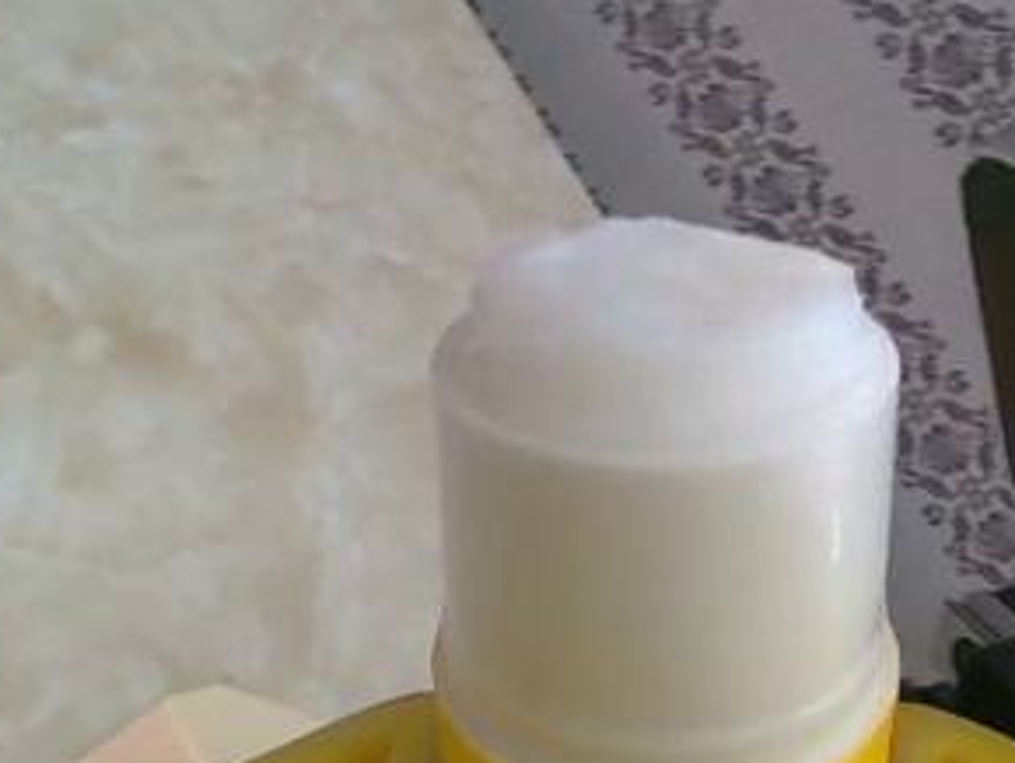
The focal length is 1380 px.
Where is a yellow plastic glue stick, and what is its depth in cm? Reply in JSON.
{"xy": [663, 393], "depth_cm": 6.4}
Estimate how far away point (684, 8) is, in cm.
81.9
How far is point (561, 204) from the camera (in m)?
0.77
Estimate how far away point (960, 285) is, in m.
0.77
